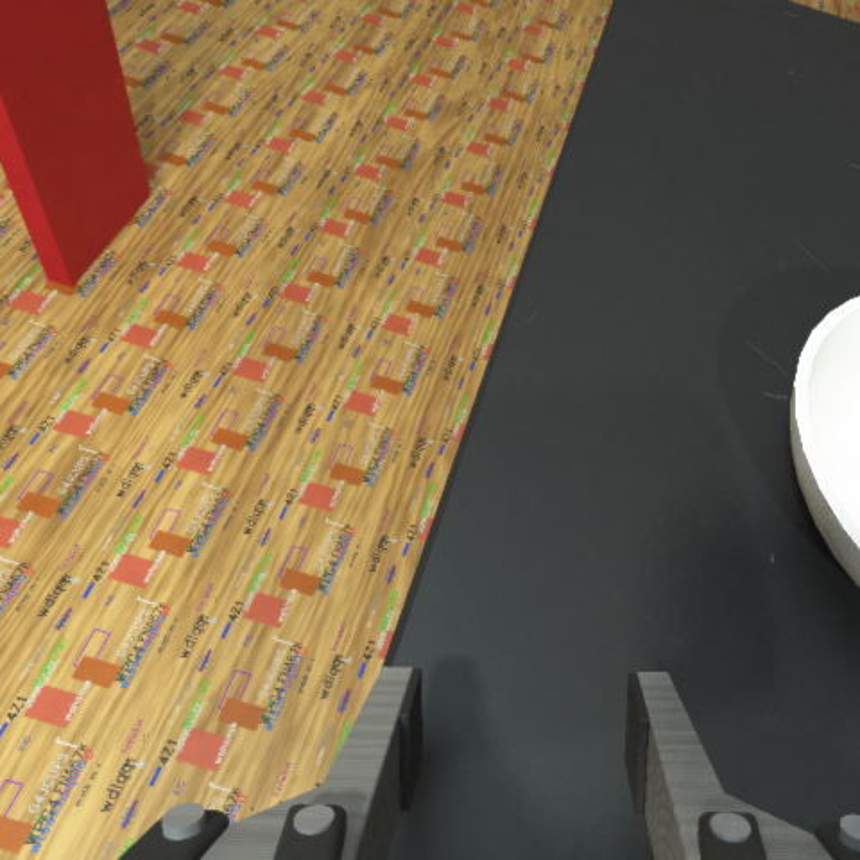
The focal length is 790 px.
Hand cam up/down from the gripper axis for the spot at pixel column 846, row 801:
down
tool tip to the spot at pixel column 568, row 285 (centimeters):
13.0
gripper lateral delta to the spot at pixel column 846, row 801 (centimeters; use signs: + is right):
+6.4
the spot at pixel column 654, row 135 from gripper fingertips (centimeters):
21.7
